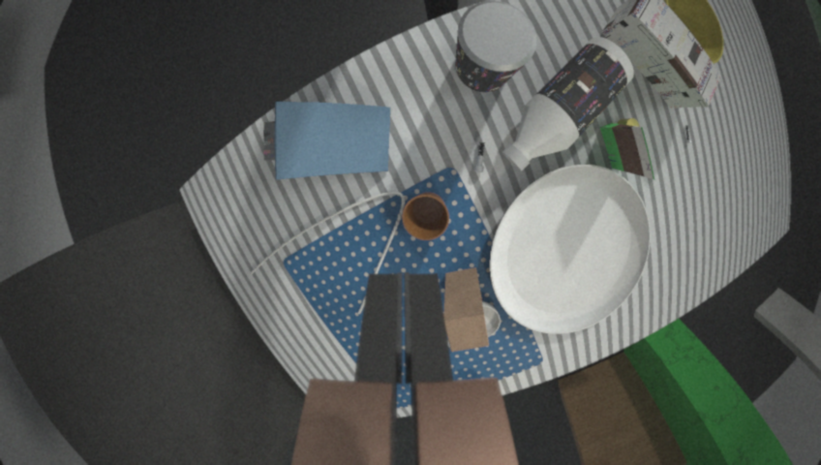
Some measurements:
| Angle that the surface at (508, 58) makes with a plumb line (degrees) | 90 |
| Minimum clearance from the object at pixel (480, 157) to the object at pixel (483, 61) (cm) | 6.0 |
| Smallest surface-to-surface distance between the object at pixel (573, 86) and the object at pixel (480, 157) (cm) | 2.5 |
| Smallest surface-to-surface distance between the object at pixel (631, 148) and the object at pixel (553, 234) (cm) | 0.5 |
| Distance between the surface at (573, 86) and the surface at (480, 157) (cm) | 13.6 |
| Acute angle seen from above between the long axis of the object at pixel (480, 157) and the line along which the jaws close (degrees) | 84 |
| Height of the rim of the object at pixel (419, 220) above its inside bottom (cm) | 4.4 |
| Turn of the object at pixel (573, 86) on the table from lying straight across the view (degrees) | 48 |
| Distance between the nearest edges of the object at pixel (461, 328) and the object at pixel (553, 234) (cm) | 1.7 |
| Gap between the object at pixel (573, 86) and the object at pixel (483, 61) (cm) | 3.2 |
